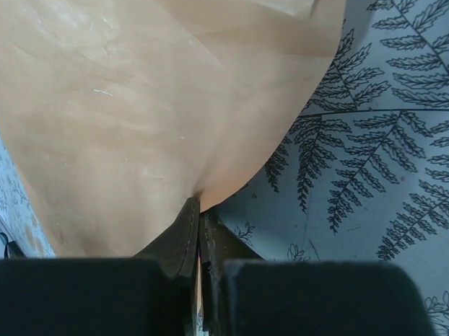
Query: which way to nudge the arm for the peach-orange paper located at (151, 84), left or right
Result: Left
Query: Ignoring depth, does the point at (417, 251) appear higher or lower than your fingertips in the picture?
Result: Lower
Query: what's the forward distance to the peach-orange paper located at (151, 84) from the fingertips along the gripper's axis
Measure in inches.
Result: 1.6 inches
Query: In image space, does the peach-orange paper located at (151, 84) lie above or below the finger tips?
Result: Above
